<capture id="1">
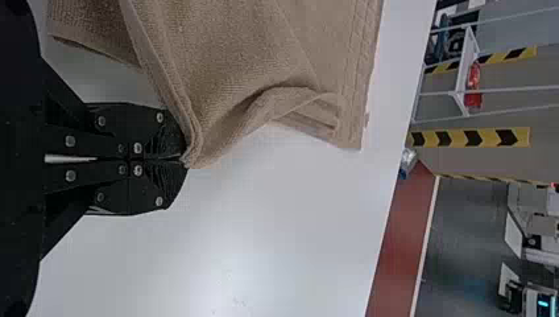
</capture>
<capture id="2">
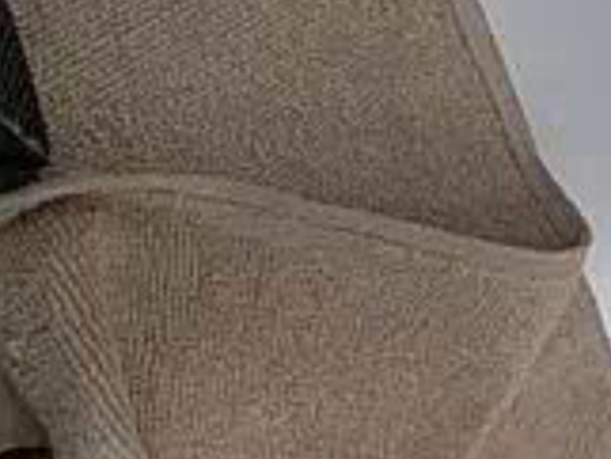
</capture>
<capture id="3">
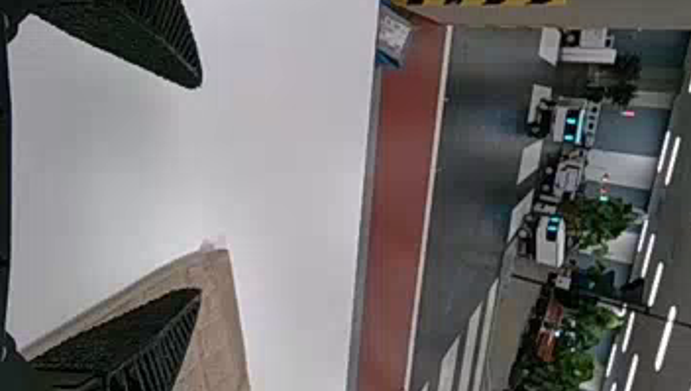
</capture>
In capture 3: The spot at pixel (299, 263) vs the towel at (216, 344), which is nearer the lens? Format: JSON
{"value": "towel at (216, 344)"}
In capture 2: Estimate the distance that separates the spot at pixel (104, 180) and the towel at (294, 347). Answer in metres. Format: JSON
{"value_m": 0.07}
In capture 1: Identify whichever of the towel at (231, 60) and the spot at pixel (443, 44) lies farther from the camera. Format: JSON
{"value": "spot at pixel (443, 44)"}
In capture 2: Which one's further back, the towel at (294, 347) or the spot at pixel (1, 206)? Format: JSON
{"value": "towel at (294, 347)"}
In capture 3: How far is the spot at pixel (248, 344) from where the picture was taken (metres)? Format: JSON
{"value_m": 0.38}
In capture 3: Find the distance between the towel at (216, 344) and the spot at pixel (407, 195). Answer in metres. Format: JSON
{"value_m": 2.54}
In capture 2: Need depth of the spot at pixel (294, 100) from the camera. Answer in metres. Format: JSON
{"value_m": 0.23}
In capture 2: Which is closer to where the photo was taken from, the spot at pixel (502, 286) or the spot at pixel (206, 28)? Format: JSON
{"value": "spot at pixel (206, 28)"}
